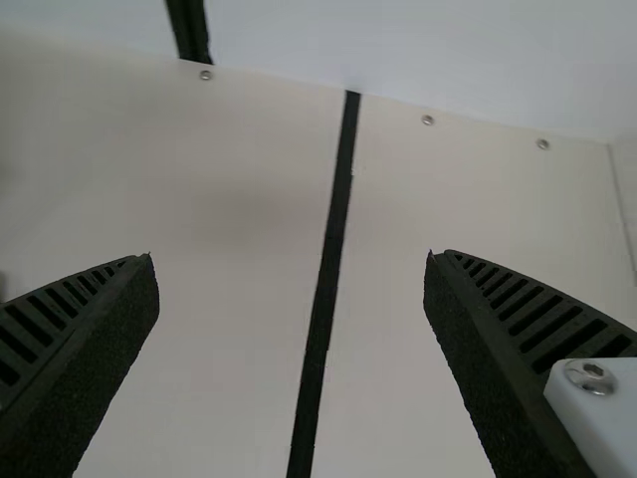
- What's the z-distance of the point at (302, 137) from the camera in cm? Number only.
= 41.6
- Say the depth of the point at (546, 273). (Unit: cm) Number only.
= 38.6
- How far away does the point at (50, 186) sit from the point where this was shot in cm? Number only.
= 36.0
- Depth reading at the point at (490, 243) in cm? Number only.
= 39.1
